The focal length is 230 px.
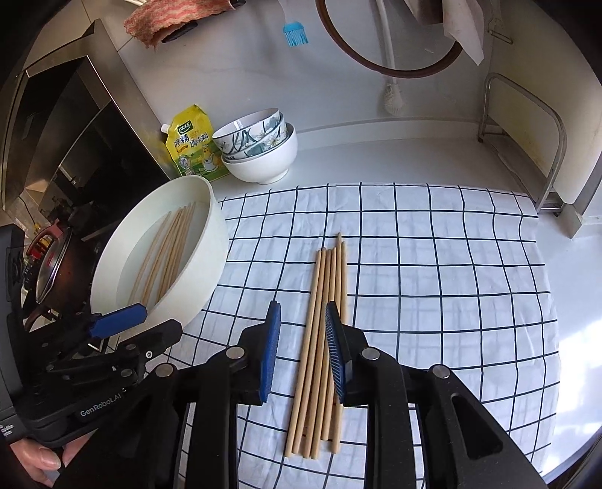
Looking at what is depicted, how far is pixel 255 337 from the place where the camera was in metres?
0.091

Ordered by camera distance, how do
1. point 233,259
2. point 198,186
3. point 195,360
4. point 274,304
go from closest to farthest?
1. point 274,304
2. point 195,360
3. point 233,259
4. point 198,186

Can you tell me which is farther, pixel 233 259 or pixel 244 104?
pixel 244 104

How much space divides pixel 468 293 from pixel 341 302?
0.146 metres

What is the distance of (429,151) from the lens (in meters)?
0.350

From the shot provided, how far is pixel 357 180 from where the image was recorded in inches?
13.77

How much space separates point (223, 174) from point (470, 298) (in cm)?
50.0

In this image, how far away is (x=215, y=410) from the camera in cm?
5.1

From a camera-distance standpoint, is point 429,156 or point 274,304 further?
point 429,156

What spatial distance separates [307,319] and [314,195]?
0.179 meters

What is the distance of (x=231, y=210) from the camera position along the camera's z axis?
376 mm

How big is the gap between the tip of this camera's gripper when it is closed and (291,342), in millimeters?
120

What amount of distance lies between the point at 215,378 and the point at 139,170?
53.0 cm

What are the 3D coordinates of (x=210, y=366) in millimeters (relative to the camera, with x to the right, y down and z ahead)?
(-32, 38, 69)

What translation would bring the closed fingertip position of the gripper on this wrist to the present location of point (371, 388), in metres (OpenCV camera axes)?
(0.022, 0.007, -0.064)

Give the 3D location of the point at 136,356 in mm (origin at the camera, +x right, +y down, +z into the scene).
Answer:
(-98, 59, 100)

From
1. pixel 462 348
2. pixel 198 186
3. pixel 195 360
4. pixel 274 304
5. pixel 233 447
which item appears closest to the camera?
pixel 233 447

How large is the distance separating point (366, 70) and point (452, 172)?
0.229m

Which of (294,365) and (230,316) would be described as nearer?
(294,365)

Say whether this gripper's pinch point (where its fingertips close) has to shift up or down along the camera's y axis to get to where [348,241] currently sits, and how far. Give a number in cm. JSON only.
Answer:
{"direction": "up", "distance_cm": 5.5}

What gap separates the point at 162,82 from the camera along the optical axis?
0.301 meters

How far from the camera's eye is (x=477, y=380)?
0.508ft

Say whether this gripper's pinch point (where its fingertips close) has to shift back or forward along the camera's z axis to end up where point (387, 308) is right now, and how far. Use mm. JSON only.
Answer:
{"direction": "forward", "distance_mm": 99}

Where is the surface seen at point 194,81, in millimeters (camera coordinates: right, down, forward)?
(-208, -338, 313)

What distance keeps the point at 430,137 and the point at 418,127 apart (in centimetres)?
3.4

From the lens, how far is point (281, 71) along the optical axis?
0.308 meters

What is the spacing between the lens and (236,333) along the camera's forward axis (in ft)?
0.846
